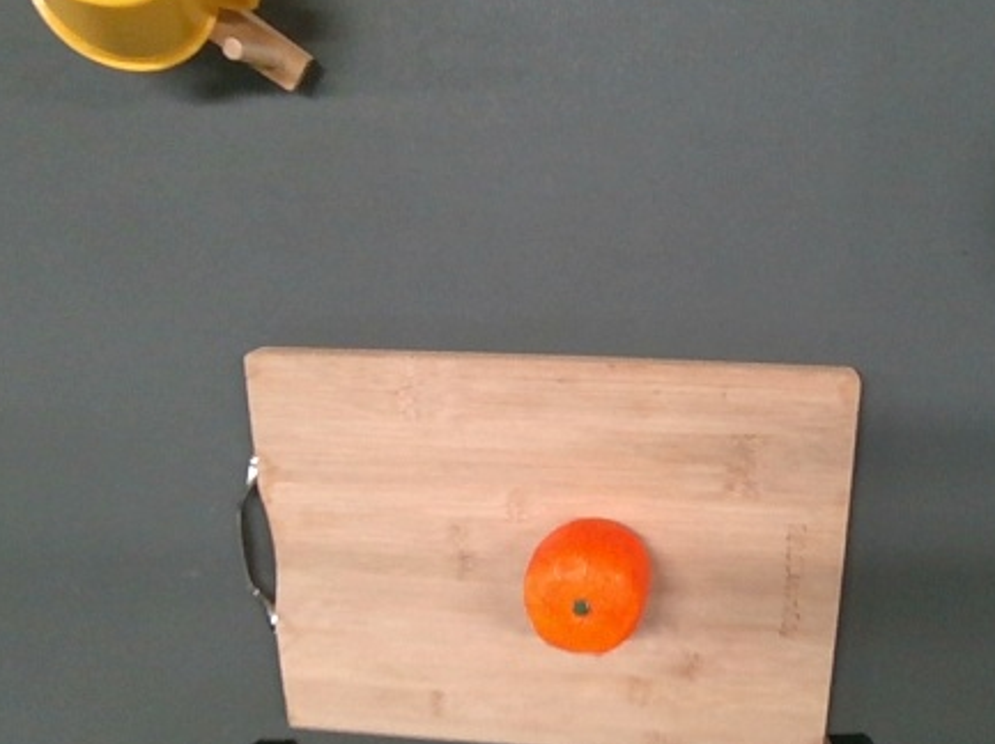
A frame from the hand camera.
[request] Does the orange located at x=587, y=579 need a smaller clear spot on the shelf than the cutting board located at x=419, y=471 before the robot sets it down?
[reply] yes
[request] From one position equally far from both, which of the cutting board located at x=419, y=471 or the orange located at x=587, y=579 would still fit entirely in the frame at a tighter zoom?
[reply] the orange
